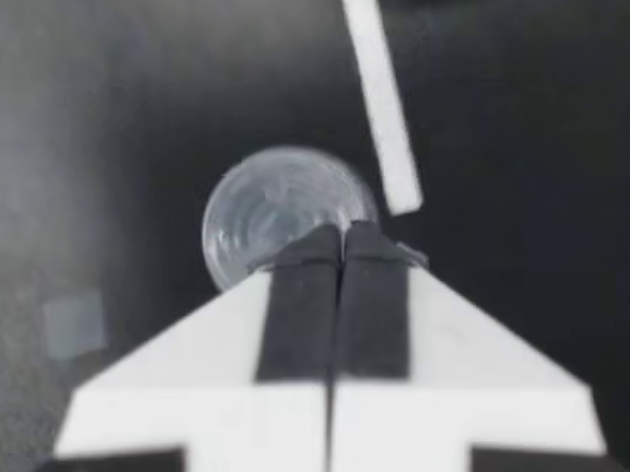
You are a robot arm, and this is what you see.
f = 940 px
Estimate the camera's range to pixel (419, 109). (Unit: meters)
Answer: Approximately 0.279m
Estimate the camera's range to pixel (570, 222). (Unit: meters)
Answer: Approximately 0.262m
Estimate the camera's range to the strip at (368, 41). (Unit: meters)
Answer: Approximately 0.287m
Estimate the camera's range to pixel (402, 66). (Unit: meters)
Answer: Approximately 0.283m
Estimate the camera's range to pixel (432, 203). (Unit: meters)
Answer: Approximately 0.272m
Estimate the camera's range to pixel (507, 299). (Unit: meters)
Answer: Approximately 0.260m
